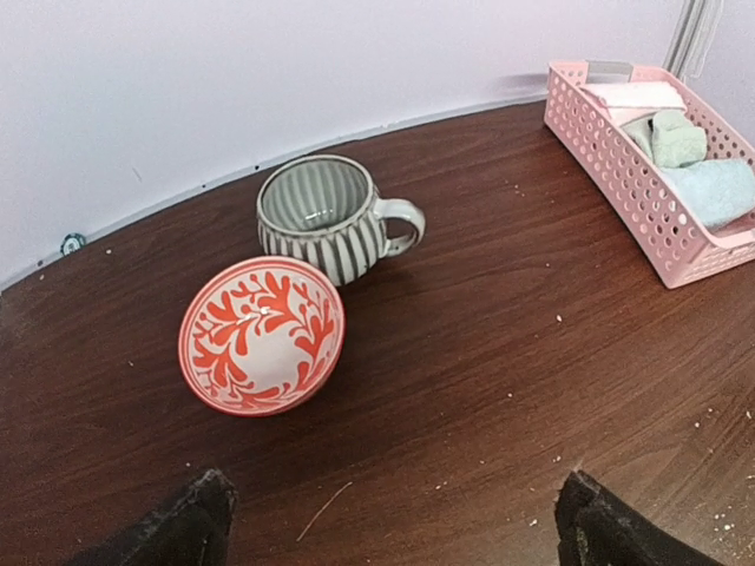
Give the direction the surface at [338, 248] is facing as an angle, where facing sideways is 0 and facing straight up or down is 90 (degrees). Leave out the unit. 15
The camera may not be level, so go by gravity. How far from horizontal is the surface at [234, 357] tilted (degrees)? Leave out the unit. 32
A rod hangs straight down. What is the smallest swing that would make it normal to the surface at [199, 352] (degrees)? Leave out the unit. 68
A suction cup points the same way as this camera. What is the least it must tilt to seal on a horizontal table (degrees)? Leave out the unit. 34
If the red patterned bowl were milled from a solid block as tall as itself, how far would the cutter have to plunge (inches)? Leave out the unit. 1.8
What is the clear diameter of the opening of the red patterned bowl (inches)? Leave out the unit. 4.2
